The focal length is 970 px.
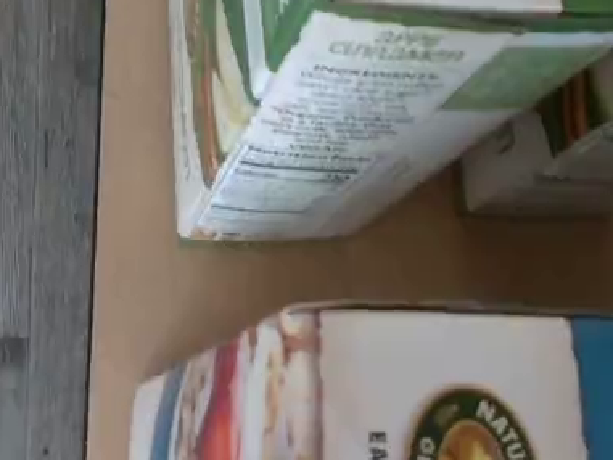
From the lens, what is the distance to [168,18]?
370mm

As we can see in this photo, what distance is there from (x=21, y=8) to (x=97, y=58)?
0.04 metres

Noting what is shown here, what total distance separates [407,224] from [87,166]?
0.500ft

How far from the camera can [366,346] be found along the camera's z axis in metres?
0.15

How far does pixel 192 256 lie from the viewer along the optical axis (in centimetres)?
35.3

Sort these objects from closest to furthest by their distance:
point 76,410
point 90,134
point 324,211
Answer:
1. point 324,211
2. point 76,410
3. point 90,134

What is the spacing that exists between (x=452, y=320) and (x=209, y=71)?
126 millimetres

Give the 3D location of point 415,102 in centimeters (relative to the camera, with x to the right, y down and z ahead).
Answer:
(2.3, -2.7, 20.7)

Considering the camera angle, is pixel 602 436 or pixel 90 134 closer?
pixel 602 436

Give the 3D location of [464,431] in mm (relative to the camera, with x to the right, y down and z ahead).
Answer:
(24, 30, 150)

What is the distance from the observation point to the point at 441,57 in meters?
0.18

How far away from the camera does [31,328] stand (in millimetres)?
412

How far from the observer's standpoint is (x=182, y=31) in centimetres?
30.4

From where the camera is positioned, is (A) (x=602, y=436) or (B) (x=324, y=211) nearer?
(A) (x=602, y=436)

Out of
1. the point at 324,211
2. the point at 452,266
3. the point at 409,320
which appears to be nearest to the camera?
the point at 409,320

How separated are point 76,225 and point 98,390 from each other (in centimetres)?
10.9

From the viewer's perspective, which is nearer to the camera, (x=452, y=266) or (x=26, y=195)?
(x=452, y=266)

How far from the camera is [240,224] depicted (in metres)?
0.32

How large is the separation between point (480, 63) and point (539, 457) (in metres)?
0.07

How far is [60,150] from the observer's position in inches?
17.04

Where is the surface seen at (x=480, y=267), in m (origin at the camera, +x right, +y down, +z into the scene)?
(0.067, 0.014, 0.377)

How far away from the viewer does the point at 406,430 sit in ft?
0.48

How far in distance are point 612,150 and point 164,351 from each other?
0.537ft
